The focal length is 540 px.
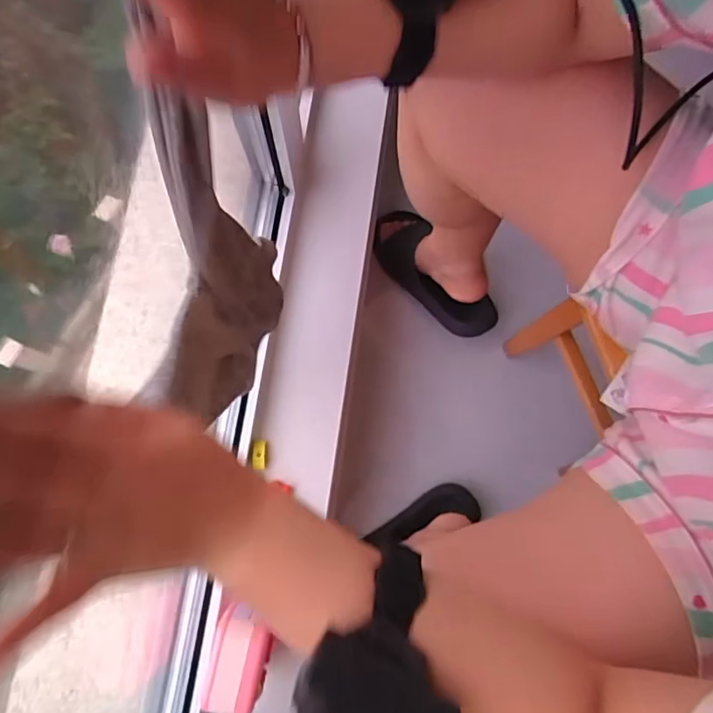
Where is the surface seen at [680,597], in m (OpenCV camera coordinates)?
(0.218, 0.163, 0.368)

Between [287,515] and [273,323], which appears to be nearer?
[287,515]

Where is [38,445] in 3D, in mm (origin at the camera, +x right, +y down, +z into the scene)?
(-122, 34, 206)

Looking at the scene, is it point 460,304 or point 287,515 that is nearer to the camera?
point 287,515

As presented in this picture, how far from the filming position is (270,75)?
0.30 metres

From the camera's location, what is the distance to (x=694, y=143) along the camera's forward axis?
431 millimetres

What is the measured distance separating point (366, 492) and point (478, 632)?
879 millimetres

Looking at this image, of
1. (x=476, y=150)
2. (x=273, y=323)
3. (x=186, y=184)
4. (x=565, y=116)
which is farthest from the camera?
(x=273, y=323)

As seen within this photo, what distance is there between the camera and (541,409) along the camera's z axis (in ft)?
3.07

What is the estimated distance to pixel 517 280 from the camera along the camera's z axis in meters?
0.81

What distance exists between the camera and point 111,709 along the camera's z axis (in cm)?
69.1

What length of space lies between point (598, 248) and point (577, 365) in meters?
0.25

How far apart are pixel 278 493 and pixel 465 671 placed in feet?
0.42

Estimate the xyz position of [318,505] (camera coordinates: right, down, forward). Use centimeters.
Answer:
(-5.0, 19.3, 70.2)

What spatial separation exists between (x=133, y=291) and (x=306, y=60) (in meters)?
0.60

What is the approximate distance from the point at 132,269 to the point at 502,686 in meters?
0.74

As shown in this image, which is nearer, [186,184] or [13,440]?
[13,440]

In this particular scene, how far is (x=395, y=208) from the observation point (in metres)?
0.97

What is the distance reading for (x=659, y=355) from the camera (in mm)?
380

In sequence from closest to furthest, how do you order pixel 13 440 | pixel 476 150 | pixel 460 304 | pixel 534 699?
pixel 13 440
pixel 534 699
pixel 476 150
pixel 460 304

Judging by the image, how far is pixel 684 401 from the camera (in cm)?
32.9

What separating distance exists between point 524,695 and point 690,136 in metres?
0.42

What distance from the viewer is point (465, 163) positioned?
0.50 m
